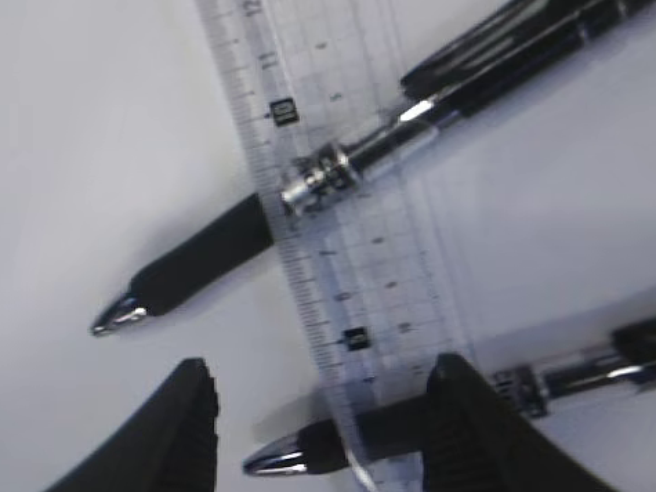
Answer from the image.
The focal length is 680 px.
1. From this vantage point, how far off is the spot at (x=145, y=97)?
Somewhere near 149 millimeters.
2. Say the depth of the spot at (x=236, y=336).
That's 163 millimeters.
3. What's the distance to the spot at (x=240, y=133) from the camera position?
The depth is 142 millimeters.
4. What is the true 3D distance from the spot at (x=145, y=97) to the spot at (x=330, y=144)?
Approximately 43 millimeters.
5. how far is the spot at (x=544, y=290) from the spot at (x=236, y=336) in real life
About 72 millimeters, straight-line.
